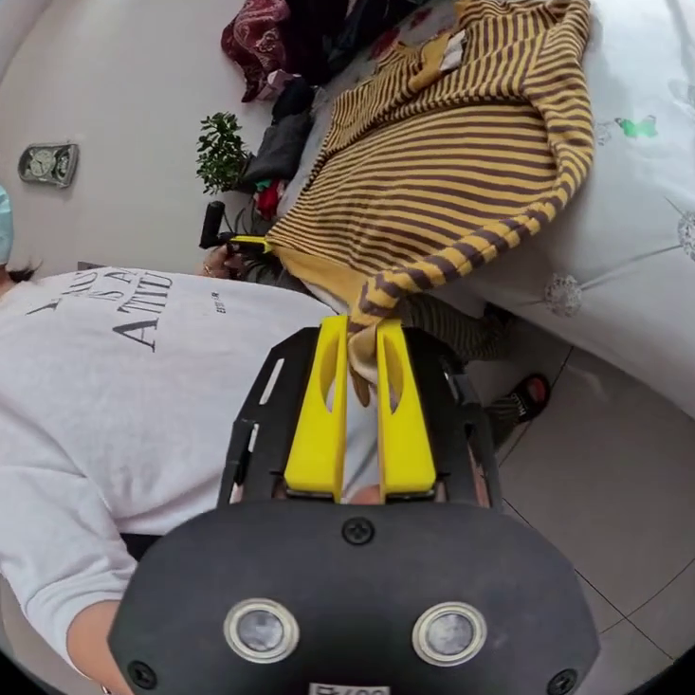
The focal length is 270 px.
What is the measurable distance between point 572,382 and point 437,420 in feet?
2.419

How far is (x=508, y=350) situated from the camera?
27.85 inches

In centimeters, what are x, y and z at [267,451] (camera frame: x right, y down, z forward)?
(-2.2, 2.9, 6.8)

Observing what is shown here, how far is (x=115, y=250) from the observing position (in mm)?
970

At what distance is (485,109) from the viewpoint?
147mm

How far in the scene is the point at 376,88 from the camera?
11.08 inches

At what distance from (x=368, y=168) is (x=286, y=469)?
351 mm

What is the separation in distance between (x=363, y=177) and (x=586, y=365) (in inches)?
27.23

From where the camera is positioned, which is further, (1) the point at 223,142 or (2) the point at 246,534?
(1) the point at 223,142

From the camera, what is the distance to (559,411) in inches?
22.12

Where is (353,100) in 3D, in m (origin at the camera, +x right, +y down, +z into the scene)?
(0.010, -0.466, 0.370)

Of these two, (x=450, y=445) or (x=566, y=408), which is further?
(x=566, y=408)

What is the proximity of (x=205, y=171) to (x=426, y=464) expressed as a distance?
3.943ft

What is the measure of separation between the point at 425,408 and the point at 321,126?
0.774 meters

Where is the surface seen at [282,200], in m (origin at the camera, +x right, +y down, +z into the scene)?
(-0.199, -0.437, 0.707)

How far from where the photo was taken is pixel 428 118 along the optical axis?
0.208 meters

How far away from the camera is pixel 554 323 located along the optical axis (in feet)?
0.449

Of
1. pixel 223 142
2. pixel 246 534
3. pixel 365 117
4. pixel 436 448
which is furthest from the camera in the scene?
pixel 223 142

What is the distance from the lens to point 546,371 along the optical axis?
0.610 metres

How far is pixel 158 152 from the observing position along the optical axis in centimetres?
90.5

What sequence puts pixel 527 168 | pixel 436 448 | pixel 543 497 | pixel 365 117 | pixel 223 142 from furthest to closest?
pixel 223 142 > pixel 543 497 > pixel 365 117 > pixel 527 168 > pixel 436 448

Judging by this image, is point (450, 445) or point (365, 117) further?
point (365, 117)

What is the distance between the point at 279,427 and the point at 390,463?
33 mm
